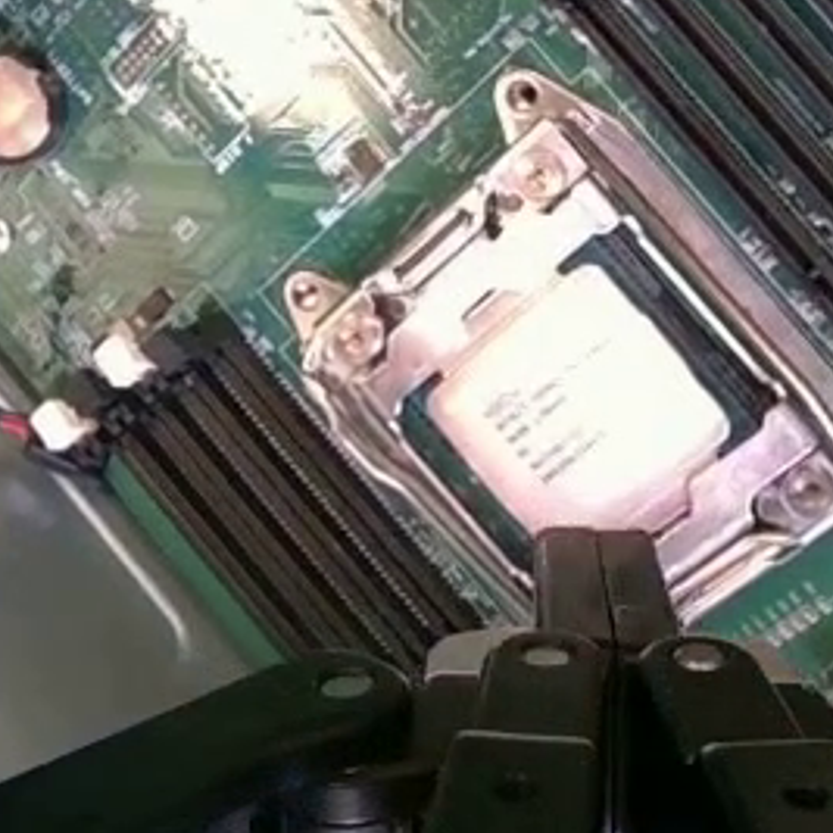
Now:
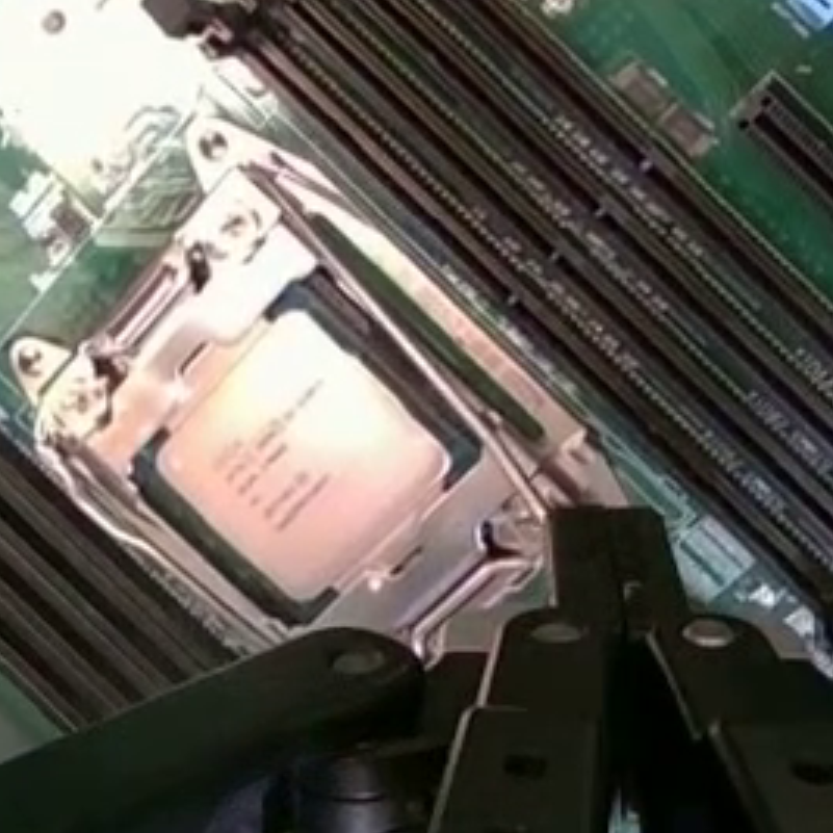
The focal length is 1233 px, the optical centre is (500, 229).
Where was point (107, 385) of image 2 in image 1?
[385, 324]
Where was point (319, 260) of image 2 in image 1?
[621, 218]
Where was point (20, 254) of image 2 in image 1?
[308, 188]
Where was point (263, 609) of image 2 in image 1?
[513, 561]
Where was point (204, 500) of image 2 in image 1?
[469, 446]
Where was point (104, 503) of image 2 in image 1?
[362, 442]
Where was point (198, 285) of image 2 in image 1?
[492, 233]
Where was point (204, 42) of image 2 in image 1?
out of view
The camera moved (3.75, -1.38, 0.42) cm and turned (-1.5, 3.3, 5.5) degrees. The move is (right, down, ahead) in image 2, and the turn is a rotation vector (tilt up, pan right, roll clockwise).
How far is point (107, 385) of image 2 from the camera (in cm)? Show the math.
Same point in image 1: (385, 324)
Lens distortion: small
Corrected for the turn = (385, 324) rotated by (1.5, -3.3, -5.5) degrees = (321, 306)
Disparity in x = 321 - 107 = 214 px
Pixels from centre = 321 - 500 = -179 px
Depth = (focal length * move right - pixels from centre * move ahead) / disparity = (1233 * 3.75 - (-179) * 0.42) / 214 = (4623.75 - (-75.18)) / 214 = 4698.93 / 214 = 22.0 cm
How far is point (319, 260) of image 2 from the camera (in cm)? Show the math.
Same point in image 1: (621, 218)
Lens distortion: small
Corrected for the turn = (621, 218) rotated by (1.5, -3.3, -5.5) degrees = (547, 178)
Disparity in x = 547 - 319 = 228 px
Pixels from centre = 547 - 500 = 47 px
Depth = (focal length * move right - pixels from centre * move ahead) / disparity = (1233 * 3.75 - 47 * 0.42) / 228 = (4623.75 - 19.74) / 228 = 4604.01 / 228 = 20.2 cm
